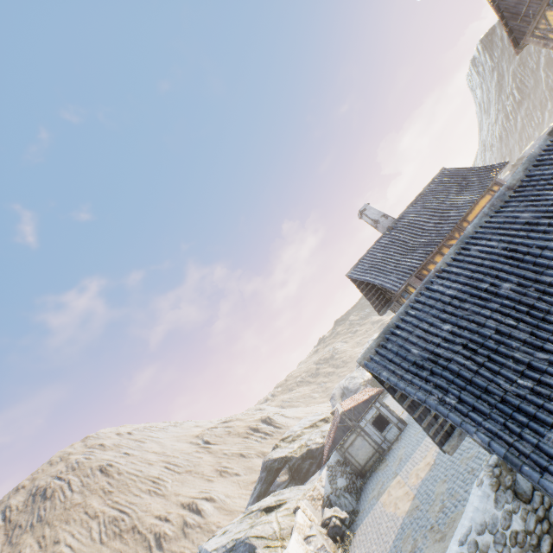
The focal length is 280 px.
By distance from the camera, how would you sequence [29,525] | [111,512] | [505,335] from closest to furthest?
[505,335], [111,512], [29,525]

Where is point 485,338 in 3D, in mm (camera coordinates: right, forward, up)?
(3706, 4910, -1097)

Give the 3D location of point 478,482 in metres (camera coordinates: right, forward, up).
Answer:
(4.39, 6.02, -4.48)

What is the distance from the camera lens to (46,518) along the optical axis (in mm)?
53219

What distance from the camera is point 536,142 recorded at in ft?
153

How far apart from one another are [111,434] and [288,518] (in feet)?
270

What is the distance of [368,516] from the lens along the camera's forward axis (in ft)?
57.0

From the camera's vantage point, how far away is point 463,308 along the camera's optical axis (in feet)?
18.0

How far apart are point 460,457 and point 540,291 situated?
42.0 feet

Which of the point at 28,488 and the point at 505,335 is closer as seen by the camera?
the point at 505,335

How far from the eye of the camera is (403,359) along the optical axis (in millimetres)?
5520

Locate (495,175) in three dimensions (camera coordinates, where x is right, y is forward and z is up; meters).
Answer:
(12.09, 15.27, 5.56)

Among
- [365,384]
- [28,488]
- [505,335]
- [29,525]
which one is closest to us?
[505,335]

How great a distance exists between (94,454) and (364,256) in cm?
8501

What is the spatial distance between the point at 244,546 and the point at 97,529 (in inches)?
1874

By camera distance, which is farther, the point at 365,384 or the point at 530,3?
the point at 365,384

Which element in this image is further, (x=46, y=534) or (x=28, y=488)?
(x=28, y=488)

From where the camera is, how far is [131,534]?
43.8m

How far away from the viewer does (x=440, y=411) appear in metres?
4.52

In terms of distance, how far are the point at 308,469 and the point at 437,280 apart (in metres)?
34.9

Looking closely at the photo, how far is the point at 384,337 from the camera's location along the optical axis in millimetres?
6078

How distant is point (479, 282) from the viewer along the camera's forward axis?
5672 millimetres

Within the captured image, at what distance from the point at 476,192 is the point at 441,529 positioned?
16059mm
